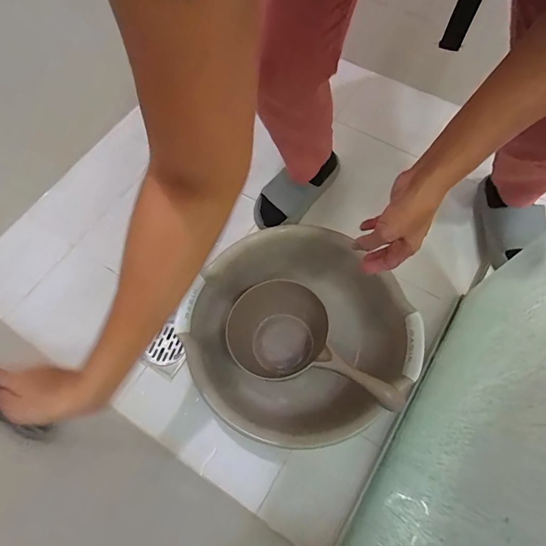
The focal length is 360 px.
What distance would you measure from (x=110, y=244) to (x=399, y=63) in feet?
2.476

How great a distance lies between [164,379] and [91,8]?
76.3 cm

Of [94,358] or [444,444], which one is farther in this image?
[444,444]

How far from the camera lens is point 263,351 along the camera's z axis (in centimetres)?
68.1

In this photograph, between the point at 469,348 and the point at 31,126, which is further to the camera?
the point at 31,126

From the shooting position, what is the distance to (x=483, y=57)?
74.5 cm

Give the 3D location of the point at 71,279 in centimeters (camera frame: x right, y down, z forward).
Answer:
(-42.9, 1.5, 78.4)

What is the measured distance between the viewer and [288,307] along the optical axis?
679 mm

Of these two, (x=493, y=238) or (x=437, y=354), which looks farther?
(x=493, y=238)

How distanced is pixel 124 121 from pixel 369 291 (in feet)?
2.374

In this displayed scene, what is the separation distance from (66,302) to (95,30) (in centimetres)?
58.0

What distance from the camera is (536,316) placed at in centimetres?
35.5

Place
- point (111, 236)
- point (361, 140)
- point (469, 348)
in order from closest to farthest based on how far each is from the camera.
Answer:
point (469, 348) < point (111, 236) < point (361, 140)

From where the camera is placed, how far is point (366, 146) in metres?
0.951

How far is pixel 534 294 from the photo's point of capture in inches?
15.26

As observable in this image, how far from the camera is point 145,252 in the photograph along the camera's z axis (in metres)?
0.315

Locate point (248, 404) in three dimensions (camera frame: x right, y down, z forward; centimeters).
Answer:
(-4.4, 24.0, 66.2)

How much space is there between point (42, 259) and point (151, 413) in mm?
417

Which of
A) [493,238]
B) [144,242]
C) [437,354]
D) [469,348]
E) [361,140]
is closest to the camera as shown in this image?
[144,242]

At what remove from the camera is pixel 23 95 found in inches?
28.39

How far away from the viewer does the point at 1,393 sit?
0.343 meters

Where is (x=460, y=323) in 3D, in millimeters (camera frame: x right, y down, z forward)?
(318, 86, 608)

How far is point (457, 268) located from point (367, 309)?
25.3cm
